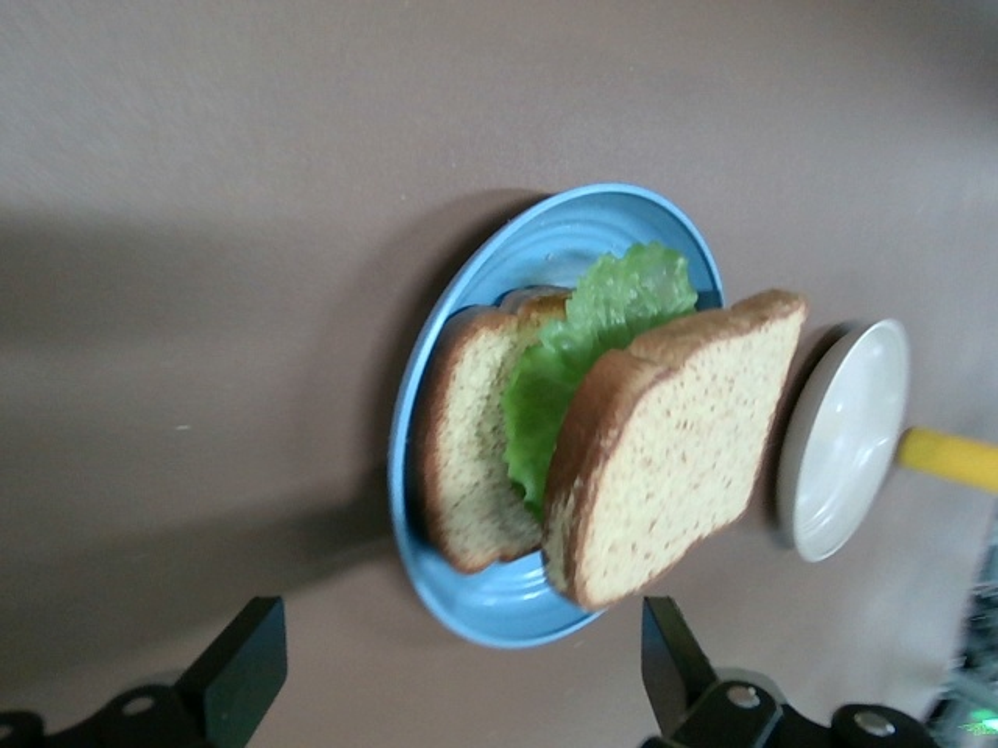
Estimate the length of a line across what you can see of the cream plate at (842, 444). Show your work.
True size ≈ 19.8 cm
Edge pixels: (804, 560), (878, 321)
Apparent size = sqrt((878 - 804)^2 + (560 - 321)^2) = 250 px
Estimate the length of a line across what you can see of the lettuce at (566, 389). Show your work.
True size ≈ 10.3 cm
Edge pixels: (508, 469), (670, 248)
Apparent size = sqrt((670 - 508)^2 + (469 - 248)^2) = 274 px
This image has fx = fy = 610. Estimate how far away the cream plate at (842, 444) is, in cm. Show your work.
Depth = focal length * true size / apparent size = 610 * 19.8 / 250 = 48.3 cm
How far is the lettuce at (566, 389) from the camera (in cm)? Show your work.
Depth = focal length * true size / apparent size = 610 * 10.3 / 274 = 22.9 cm
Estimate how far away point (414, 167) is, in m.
0.206
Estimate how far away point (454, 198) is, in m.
0.220
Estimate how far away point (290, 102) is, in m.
0.176
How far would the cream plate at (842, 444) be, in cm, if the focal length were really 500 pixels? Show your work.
Depth = focal length * true size / apparent size = 500 * 19.8 / 250 = 39.6 cm
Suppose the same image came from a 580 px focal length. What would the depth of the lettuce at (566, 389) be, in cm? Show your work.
Depth = focal length * true size / apparent size = 580 * 10.3 / 274 = 21.8 cm
